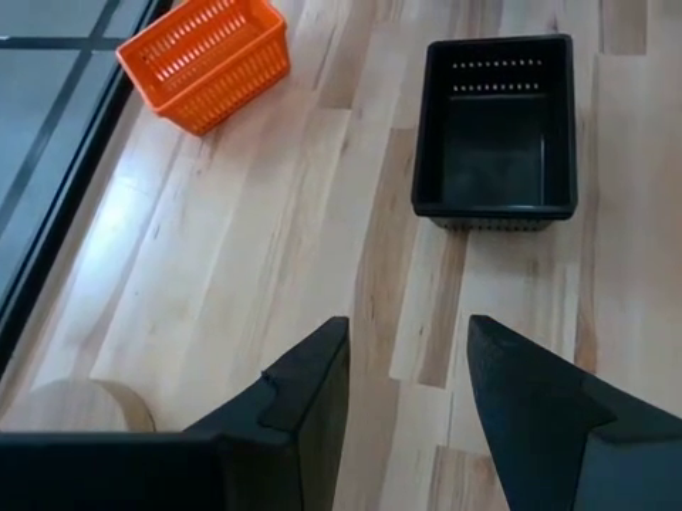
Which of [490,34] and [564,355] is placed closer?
[564,355]

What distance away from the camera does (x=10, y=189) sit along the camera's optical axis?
1.844m

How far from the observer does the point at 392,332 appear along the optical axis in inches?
14.41

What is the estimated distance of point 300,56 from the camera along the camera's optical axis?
50.7 centimetres

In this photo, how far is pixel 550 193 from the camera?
35.7cm

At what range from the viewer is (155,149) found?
511mm

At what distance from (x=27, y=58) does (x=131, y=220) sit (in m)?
2.212

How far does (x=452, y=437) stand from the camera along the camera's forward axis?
1.068 feet

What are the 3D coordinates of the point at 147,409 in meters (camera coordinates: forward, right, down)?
(0.396, -0.162, 0.130)

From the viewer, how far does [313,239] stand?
16.44 inches

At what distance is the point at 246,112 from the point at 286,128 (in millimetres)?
54

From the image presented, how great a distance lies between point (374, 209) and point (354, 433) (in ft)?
0.621

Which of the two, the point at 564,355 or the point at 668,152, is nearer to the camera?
the point at 564,355

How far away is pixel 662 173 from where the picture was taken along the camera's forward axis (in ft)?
1.165

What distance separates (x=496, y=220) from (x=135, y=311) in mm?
331

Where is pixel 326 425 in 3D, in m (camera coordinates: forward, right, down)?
(0.072, -0.002, 0.027)

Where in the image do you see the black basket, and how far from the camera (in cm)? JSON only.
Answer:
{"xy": [495, 135], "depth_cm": 40.4}

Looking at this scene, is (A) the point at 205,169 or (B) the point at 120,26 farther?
(B) the point at 120,26
